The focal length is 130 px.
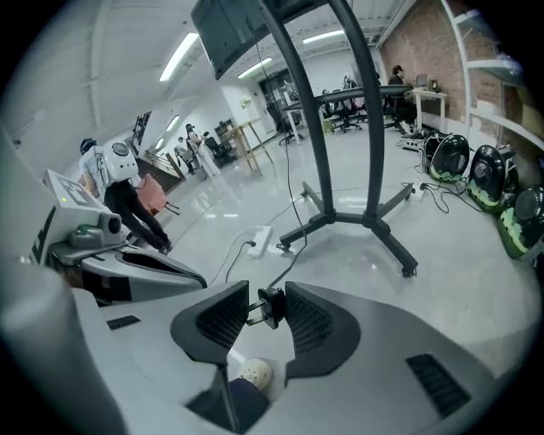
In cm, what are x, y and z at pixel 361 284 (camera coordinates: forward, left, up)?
(43.1, -38.2, -26.5)

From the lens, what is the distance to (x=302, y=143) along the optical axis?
254.0 centimetres

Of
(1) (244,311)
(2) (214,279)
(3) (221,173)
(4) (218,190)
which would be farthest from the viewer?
(3) (221,173)

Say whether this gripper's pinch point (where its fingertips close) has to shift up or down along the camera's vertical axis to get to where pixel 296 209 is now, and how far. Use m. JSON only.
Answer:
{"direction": "up", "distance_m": 0.129}

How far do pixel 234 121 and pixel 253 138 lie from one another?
0.894m

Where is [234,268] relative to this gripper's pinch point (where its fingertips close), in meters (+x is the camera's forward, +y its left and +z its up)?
(0.641, 0.203, -0.242)

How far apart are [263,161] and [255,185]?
43.31 inches

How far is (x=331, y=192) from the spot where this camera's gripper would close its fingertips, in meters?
0.548

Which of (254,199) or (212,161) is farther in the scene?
(212,161)

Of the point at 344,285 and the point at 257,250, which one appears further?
the point at 257,250

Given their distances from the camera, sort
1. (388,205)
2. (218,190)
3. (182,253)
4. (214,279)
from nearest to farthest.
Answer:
(388,205) < (214,279) < (182,253) < (218,190)

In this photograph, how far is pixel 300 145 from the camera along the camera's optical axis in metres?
2.387

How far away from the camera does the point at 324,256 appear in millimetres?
594

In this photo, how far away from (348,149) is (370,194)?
154.9 cm

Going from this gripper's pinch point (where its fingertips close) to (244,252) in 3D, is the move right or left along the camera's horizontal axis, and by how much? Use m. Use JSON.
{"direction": "left", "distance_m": 0.150}

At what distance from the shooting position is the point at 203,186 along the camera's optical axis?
9.549 feet

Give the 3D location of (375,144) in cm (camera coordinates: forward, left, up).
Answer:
(30.5, -33.7, 23.7)

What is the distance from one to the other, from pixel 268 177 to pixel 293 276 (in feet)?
4.491

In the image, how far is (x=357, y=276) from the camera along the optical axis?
461 mm

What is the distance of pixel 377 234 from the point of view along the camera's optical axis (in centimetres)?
46.2

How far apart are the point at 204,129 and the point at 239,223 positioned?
4580 millimetres

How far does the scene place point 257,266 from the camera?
696mm

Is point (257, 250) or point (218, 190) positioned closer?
point (257, 250)

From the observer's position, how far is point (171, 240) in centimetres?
140.7

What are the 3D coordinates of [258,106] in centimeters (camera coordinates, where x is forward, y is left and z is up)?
(384.5, 35.7, 415.9)

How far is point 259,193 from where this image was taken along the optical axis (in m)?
1.383

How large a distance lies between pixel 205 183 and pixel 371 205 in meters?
3.434
